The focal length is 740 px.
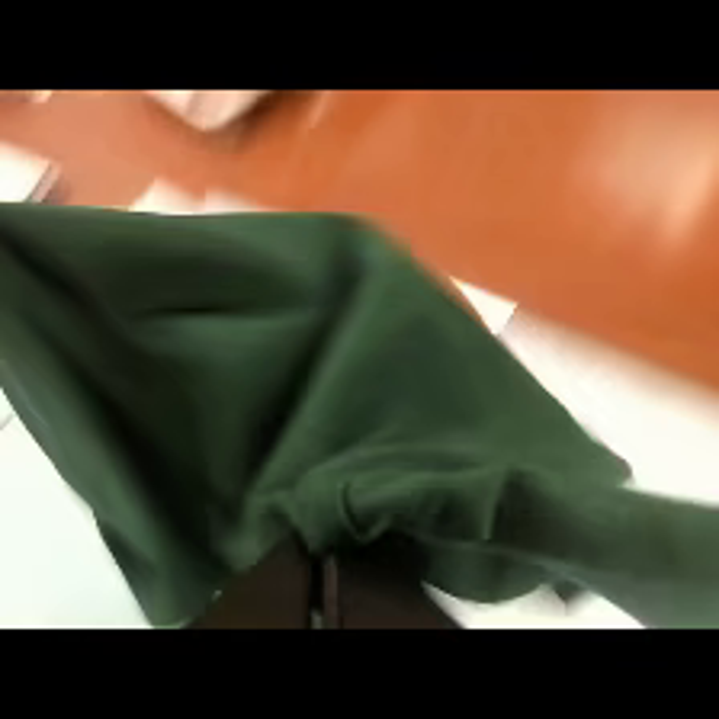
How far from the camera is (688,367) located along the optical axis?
2.183 feet

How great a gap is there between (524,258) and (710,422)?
250 millimetres

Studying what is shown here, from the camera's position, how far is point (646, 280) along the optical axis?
0.724 meters

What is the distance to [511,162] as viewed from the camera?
2.801ft

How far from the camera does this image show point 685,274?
0.716 metres

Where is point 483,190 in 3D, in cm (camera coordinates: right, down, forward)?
(19.6, -23.9, 84.3)

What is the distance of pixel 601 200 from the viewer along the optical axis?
0.789m

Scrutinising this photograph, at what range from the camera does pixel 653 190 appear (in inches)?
30.59

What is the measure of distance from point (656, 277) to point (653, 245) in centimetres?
4.1

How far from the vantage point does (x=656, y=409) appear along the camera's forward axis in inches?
25.77

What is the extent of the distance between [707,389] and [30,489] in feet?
2.283

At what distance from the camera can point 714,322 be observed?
0.681 m

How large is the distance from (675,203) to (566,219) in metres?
0.106

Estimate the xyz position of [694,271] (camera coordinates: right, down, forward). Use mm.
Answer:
(370, -124, 714)

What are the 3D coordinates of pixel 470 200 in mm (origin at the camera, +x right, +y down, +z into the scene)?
(181, -228, 842)

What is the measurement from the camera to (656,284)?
718mm

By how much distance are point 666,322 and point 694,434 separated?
12.0 centimetres

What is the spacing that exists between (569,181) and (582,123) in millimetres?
92
